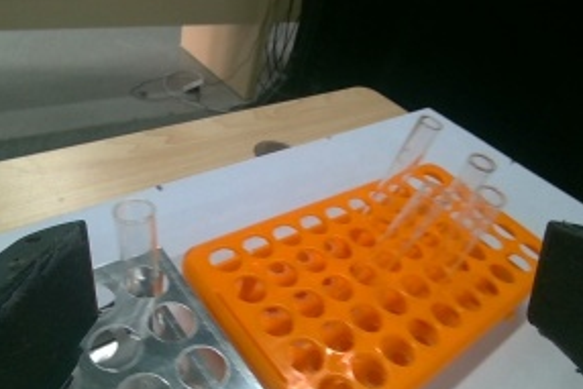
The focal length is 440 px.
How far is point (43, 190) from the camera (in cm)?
34.7
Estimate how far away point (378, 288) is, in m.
0.250
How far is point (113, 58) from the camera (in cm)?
199.0
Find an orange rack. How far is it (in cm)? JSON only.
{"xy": [345, 328], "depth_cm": 22.5}
